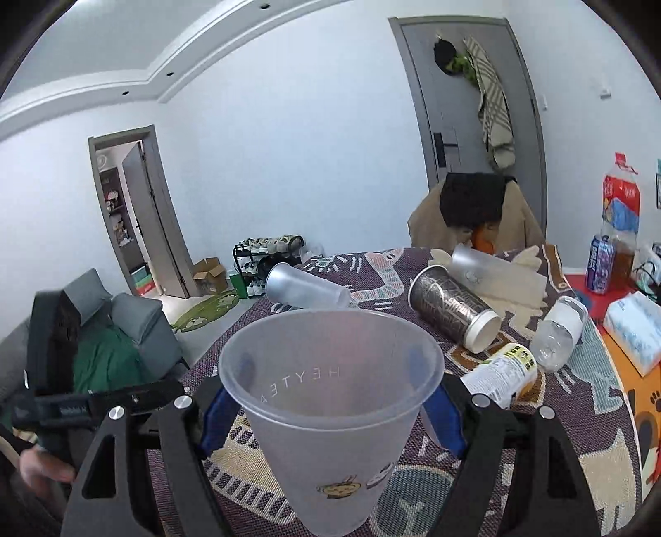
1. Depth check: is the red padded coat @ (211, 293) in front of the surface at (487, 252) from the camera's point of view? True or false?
not in frame
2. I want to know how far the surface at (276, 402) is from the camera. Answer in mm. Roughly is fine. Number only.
113
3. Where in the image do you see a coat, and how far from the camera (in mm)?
(428, 222), 1021 mm
